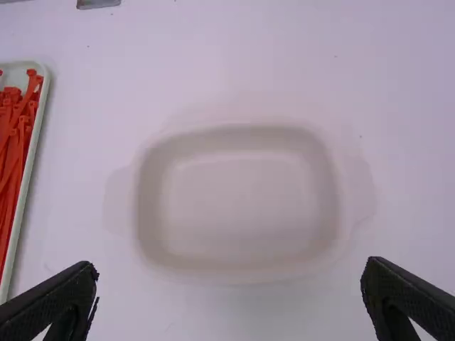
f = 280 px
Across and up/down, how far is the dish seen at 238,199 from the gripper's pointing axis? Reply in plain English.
The in-plane displacement from the gripper axis to the dish seen at 238,199 amounts to 0.3in right and 2.9in down.
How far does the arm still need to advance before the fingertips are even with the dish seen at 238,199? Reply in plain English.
The along-axis distance from the fingertips to the dish seen at 238,199 works out to 6.7in.
